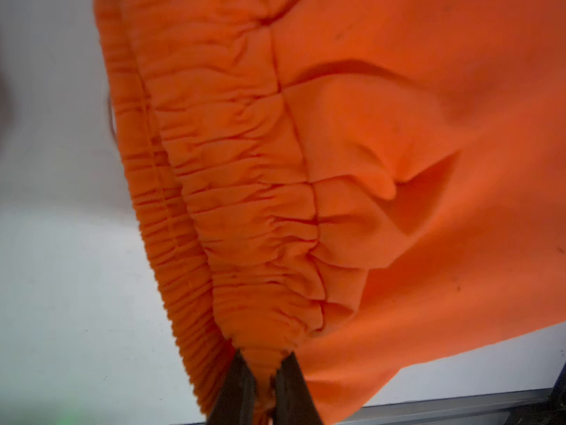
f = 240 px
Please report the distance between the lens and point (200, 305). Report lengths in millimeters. 89 millimeters
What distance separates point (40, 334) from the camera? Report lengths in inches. 5.2 inches
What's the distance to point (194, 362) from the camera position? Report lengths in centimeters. 8.6 centimeters
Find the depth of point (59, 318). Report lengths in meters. 0.133 meters
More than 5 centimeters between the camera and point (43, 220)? yes
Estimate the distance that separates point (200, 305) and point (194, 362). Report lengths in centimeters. 1.9 centimeters
